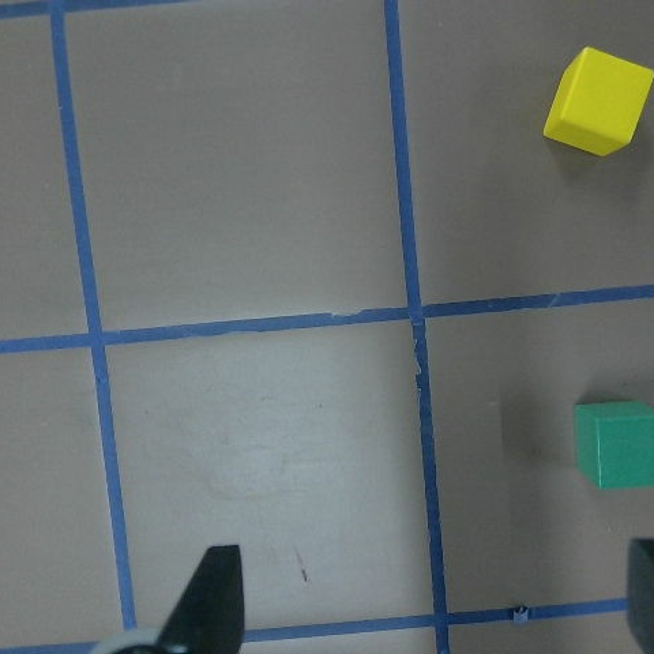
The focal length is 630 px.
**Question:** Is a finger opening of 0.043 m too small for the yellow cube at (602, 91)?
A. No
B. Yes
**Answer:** B

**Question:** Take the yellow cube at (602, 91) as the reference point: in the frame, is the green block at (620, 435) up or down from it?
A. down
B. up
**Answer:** A

